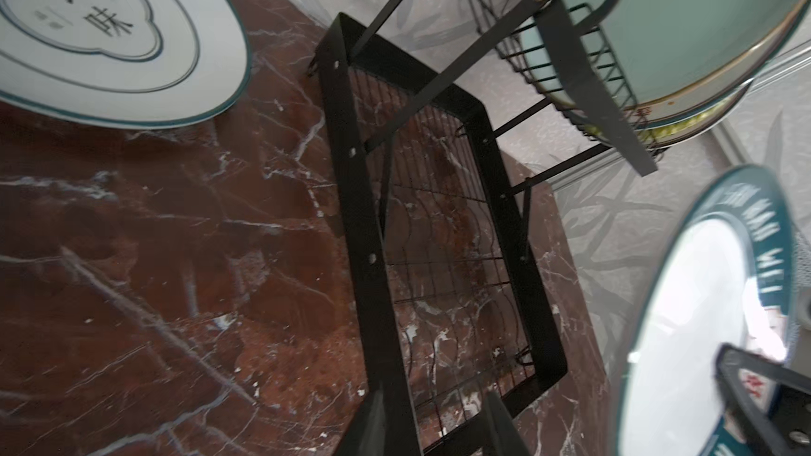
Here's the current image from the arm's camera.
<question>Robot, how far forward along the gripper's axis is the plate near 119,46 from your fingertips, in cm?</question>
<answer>Roughly 20.4 cm.</answer>
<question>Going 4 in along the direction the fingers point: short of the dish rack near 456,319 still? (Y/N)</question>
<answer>Y</answer>
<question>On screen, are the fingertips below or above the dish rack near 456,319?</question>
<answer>The fingertips appear below the dish rack near 456,319 in the camera image.</answer>
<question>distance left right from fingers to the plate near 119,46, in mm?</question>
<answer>It comes to 236 mm left.</answer>
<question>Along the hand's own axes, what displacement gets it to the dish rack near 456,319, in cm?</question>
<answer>Measured from the fingertips in the gripper frame, the dish rack near 456,319 lies 2.4 cm right, 18.6 cm down and 24.8 cm forward.</answer>
